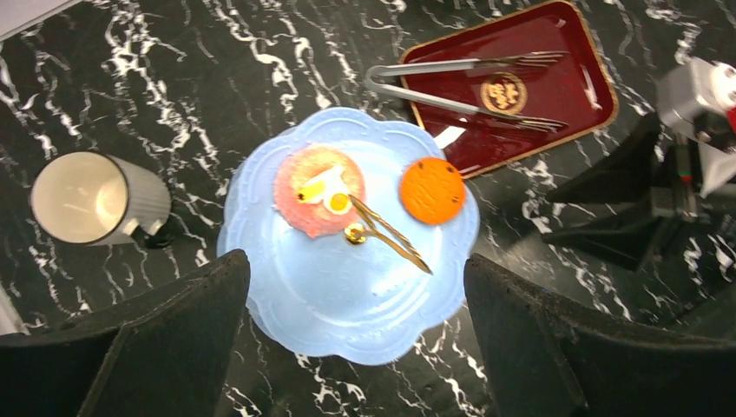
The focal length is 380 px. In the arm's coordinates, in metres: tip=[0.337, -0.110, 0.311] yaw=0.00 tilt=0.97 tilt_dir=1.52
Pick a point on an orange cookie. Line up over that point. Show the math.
Orange cookie: pixel (430, 187)
Spot straight below the gripper: (346, 252)
Gap right in the image ≈ 0.054 m
Gap up in the image ≈ 0.041 m
Image right, in the arm's axes = (cos(yaw), sin(yaw)) = (cos(0.00), sin(0.00)) = (1.000, 0.000)
Image up, in the arm's axes = (-sin(yaw), cos(yaw)) = (0.000, 1.000)
Move = gap right × image right + gap up × image up = 0.054 × (1.000, 0.000) + 0.041 × (0.000, 1.000) = (0.054, 0.041) m
Goal = tip + move = (0.337, -0.110) + (0.054, 0.041) = (0.391, -0.069) m
Length of the move = √(0.054² + 0.041²) = 0.068 m
Lined up before the move (within 0.02 m)? 0.068 ≥ 0.02, so no
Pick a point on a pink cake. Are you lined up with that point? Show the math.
Pink cake: pixel (310, 217)
Spot straight below the gripper: (346, 252)
Gap right in the image ≈ -0.021 m
Gap up in the image ≈ 0.020 m
Image right, in the arm's axes = (cos(yaw), sin(yaw)) = (cos(0.00), sin(0.00)) = (1.000, 0.000)
Image up, in the arm's axes = (-sin(yaw), cos(yaw)) = (0.000, 1.000)
Move = gap right × image right + gap up × image up = -0.021 × (1.000, 0.000) + 0.020 × (0.000, 1.000) = (-0.021, 0.020) m
Goal = tip + move = (0.337, -0.110) + (-0.021, 0.020) = (0.316, -0.090) m
Length of the move = √((-0.021)² + 0.020²) = 0.029 m
Lined up (within 0.02 m)? 0.029 ≥ 0.02, so no
